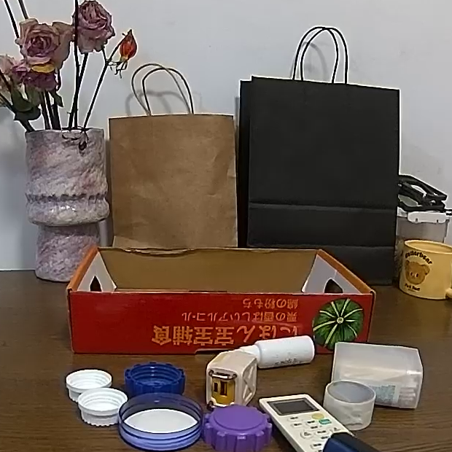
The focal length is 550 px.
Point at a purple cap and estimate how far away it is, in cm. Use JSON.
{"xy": [238, 430], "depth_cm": 40.3}
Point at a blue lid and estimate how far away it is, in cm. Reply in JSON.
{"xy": [161, 421], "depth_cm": 43.2}
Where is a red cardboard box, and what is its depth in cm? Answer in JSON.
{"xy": [219, 321], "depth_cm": 56.8}
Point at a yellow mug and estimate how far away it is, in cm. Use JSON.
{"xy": [434, 270], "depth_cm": 76.8}
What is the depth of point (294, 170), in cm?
81.6
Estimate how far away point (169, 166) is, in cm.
86.4
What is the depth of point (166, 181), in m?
0.869
